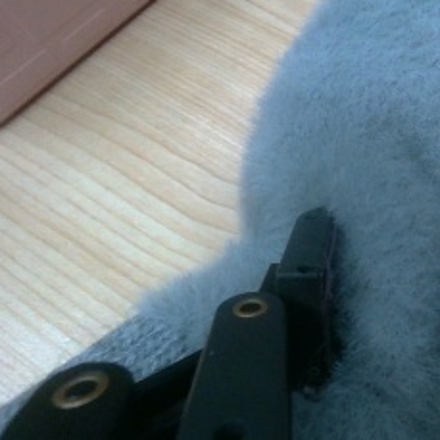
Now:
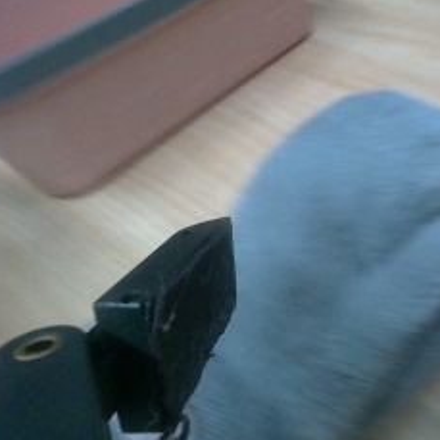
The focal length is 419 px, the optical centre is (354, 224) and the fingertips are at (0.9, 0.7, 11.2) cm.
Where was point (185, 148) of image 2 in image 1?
[129, 59]
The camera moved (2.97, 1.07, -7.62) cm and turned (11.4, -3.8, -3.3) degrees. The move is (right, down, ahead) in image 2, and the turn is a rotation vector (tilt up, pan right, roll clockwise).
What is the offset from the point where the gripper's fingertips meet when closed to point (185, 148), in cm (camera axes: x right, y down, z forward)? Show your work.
In image 1: (129, 59)
Lens distortion: small
With the camera's turn undone = (129, 59) rotated by (-11.4, 3.8, 3.3) degrees = (182, 142)
Shift in y = 142 - 148 = -6 px, too small to triangulate
Depth ≈ 28.4 cm
Right of the camera = (x - centre x) × depth / focal length = (185 - 354) × 28.4 / 419 = -11.5 cm
Down from the camera = (y - centre y) × depth / focal length = (148 - 224) × 28.4 / 419 = -5.2 cm
Offset = (right, down, depth) - fingertips = (-11.5, -5.2, 28.4) - (0.9, 0.7, 11.2) = (-12.4, -5.9, 17.2) cm
Would the fingertips close on that exact spot? no
